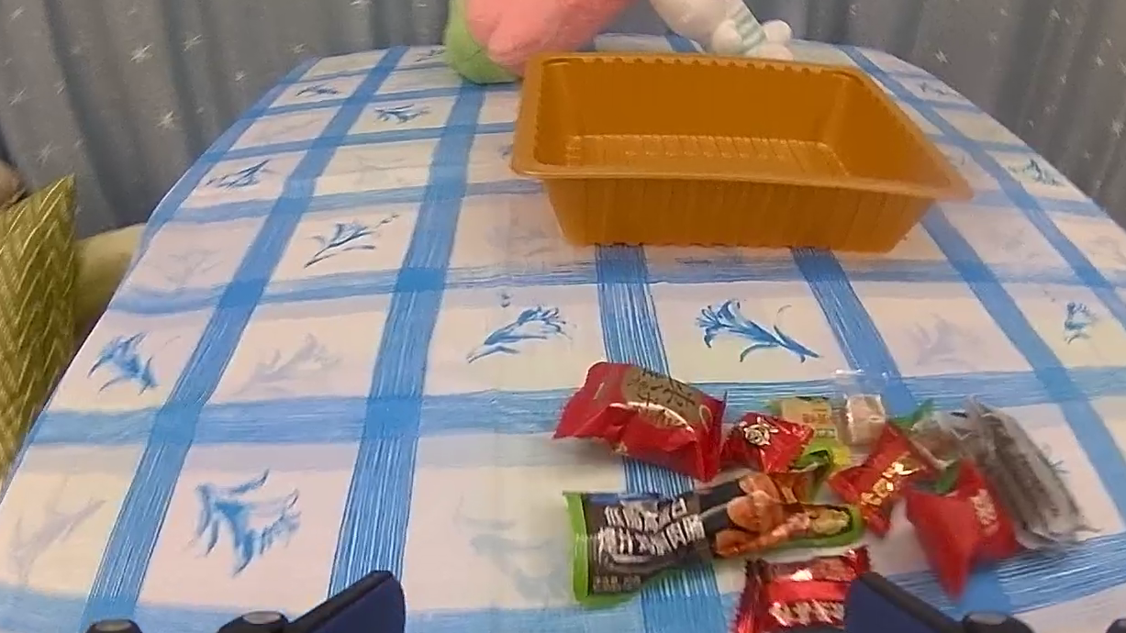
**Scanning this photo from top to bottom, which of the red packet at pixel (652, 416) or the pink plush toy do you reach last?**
The red packet

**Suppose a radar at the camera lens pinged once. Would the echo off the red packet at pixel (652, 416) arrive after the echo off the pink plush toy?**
No

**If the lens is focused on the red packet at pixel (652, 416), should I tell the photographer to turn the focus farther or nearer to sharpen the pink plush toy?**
Farther

